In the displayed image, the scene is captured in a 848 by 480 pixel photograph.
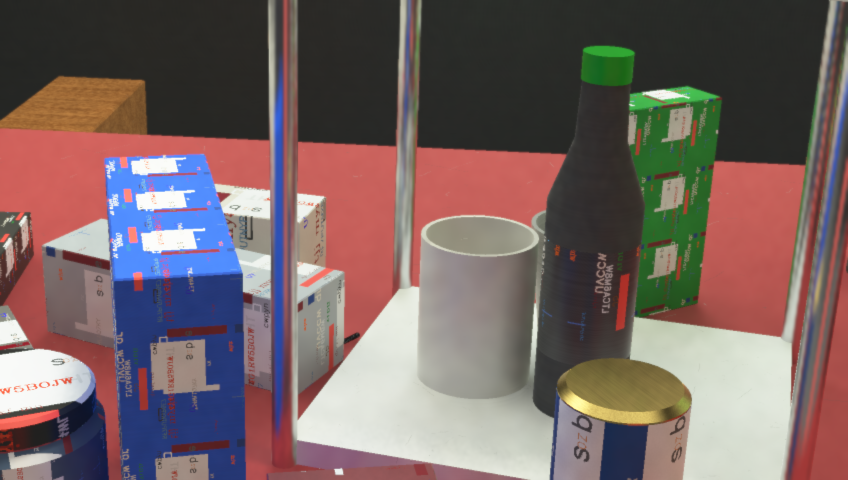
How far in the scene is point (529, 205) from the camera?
4.148 feet

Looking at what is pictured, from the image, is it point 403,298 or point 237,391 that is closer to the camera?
point 237,391

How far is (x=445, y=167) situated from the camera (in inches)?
53.95

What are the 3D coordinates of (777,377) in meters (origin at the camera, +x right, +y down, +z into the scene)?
(0.242, 0.094, 0.891)

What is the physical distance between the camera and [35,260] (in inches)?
42.81

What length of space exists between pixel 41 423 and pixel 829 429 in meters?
0.523

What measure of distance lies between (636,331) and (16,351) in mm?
477

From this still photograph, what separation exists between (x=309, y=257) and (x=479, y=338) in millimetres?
222

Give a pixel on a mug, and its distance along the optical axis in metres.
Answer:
[476,306], 0.822 metres

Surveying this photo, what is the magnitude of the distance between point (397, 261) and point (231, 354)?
0.446 meters

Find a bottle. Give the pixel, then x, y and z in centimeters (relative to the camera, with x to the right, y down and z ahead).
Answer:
(591, 232), at (10.0, -0.4, 77.4)

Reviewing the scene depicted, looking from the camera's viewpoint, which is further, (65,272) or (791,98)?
(791,98)

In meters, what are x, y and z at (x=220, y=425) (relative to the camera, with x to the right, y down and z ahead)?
(-0.090, 0.082, 0.578)

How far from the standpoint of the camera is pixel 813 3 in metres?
3.414

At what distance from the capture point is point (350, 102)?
3.547 m

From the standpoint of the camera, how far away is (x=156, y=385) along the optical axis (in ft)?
1.848

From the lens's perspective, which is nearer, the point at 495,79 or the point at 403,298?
the point at 403,298

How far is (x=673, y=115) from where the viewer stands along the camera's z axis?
96.8 cm

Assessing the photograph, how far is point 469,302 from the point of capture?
82.2cm
